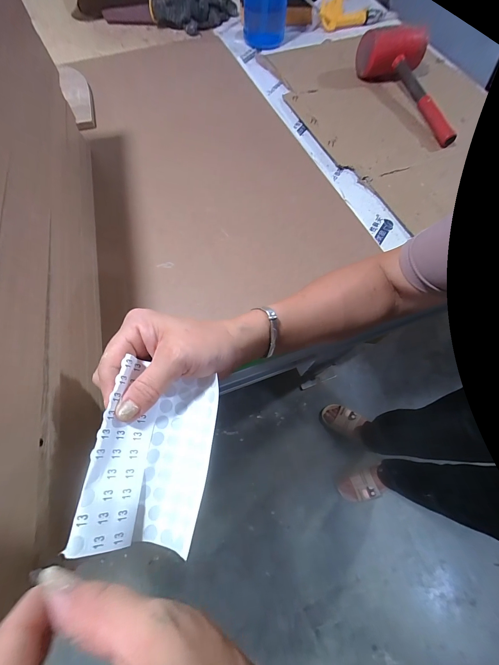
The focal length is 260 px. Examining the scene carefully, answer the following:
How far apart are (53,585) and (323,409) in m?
1.172

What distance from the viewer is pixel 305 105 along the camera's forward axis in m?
0.578

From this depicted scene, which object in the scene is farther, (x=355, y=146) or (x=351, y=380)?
(x=351, y=380)

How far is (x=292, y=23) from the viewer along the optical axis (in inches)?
28.33

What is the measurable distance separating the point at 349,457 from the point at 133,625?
115.3 cm

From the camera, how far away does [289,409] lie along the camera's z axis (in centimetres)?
119.5

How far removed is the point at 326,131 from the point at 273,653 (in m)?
1.510

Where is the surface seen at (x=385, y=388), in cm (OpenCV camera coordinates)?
(66.1, 27.3, 127.7)

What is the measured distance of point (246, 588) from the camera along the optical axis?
0.918 meters

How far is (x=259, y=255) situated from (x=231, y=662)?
0.381m

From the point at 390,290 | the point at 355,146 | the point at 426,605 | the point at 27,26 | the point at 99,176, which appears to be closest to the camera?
the point at 390,290

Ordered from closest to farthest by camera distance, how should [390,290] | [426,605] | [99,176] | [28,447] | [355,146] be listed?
[28,447]
[390,290]
[99,176]
[355,146]
[426,605]

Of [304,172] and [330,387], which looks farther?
[330,387]

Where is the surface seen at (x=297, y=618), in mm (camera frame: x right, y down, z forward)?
(165, 990, 911)

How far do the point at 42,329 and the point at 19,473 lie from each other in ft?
0.351

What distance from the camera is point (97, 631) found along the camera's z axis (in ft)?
0.361

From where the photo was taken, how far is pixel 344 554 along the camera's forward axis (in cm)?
99.1

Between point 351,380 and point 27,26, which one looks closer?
point 27,26

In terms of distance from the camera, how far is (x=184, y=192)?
43.9 cm

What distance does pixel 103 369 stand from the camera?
18.2 cm

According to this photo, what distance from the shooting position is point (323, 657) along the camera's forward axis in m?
0.880

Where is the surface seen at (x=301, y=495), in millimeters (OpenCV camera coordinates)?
(209, 654, 1060)

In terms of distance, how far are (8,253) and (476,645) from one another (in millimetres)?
1639
